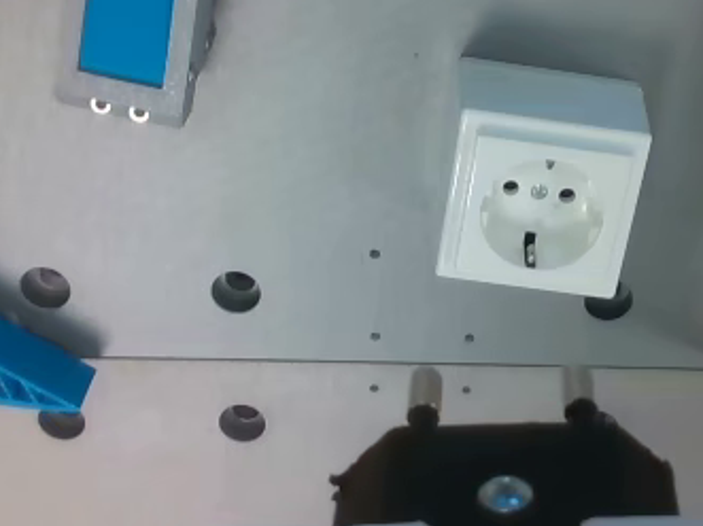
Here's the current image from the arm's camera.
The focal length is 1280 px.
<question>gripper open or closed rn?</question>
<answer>looks open, prongs apart</answer>
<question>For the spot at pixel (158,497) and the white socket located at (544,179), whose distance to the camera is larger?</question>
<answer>The spot at pixel (158,497).</answer>
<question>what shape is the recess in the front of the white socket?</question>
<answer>It's round, with small notches at the sides.</answer>
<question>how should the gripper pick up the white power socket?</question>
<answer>Grip it by two opposite outer side walls and keep the fingers out of the recessed face.</answer>
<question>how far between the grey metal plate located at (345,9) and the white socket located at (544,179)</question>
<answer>8.8 cm.</answer>
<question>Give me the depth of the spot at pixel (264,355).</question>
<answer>49.9 cm.</answer>
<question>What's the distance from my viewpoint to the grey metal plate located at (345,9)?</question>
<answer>42.9 cm.</answer>
